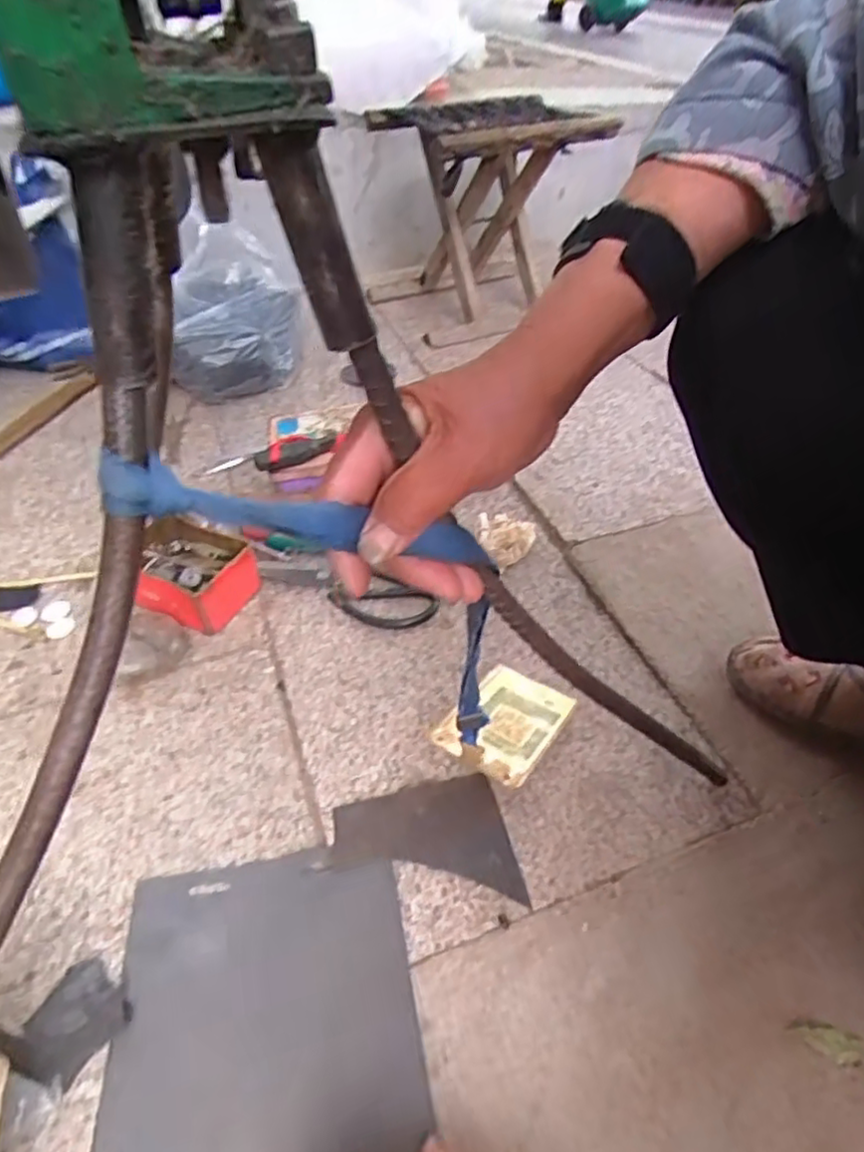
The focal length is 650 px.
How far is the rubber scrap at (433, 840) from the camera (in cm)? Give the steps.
Opposite edges: (333, 820), (521, 870)
Real size ~ 13.9 cm
Size in the image = sqrt((521 - 333)**2 + (870 - 820)**2) = 195 px
Depth = focal length * real size / size in the image = 650 * 13.9 / 195 = 46.3 cm
